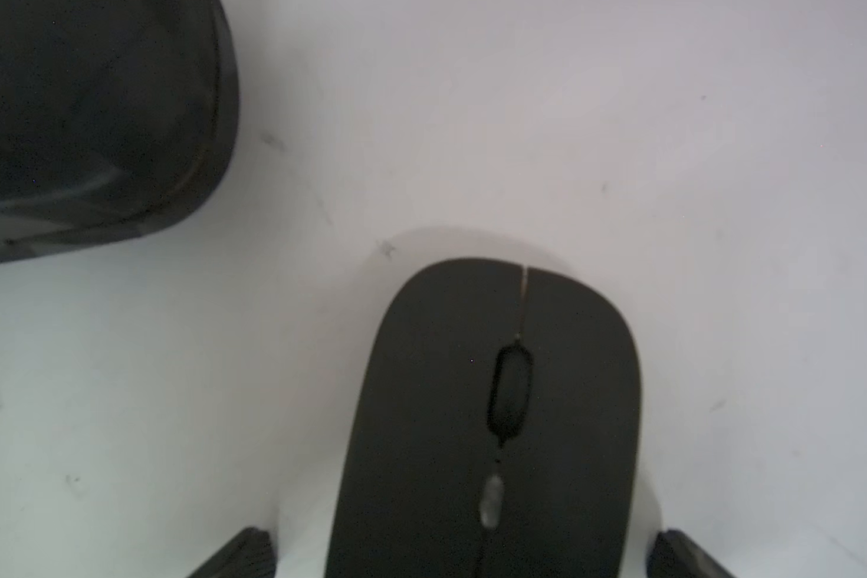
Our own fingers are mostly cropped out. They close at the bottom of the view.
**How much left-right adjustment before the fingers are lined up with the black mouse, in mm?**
right: 5 millimetres

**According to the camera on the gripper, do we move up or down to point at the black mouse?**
up

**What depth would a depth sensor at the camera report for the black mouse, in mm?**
roughly 78 millimetres

